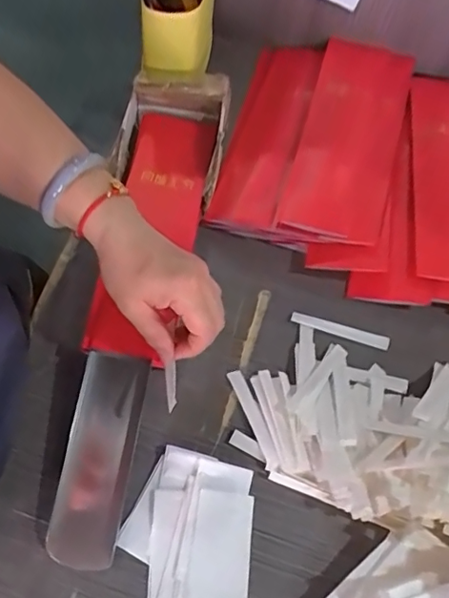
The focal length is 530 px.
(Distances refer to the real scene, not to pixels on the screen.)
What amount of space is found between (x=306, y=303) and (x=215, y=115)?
224 mm

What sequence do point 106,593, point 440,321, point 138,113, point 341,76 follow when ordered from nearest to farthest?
point 106,593 < point 440,321 < point 138,113 < point 341,76

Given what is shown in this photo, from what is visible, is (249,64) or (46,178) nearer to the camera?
(46,178)

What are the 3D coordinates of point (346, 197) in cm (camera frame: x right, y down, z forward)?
(12.0, -9.9, 56.5)

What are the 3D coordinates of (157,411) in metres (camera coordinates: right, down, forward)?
(-0.059, 0.100, 0.458)

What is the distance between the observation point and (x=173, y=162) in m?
0.58

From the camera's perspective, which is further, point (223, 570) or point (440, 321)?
point (440, 321)

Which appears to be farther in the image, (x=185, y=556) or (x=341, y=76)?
(x=341, y=76)

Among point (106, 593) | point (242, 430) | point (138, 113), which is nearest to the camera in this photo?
point (106, 593)

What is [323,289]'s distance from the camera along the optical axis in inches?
21.20

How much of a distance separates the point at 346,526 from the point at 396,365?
6.10 inches

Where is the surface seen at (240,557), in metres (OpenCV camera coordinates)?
(0.013, 0.203, 0.400)

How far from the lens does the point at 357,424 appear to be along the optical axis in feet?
1.47

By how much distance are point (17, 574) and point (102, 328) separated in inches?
8.20

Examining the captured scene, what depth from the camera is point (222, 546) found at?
401 mm

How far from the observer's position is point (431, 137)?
28.40 inches

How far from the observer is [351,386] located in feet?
1.59

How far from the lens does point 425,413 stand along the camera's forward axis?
17.46 inches

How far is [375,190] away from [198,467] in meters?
0.32

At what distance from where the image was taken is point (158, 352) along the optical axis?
1.372 ft

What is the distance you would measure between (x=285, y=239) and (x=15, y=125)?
0.28 meters

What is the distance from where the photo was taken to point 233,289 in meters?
0.53

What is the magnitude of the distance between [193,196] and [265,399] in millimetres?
219
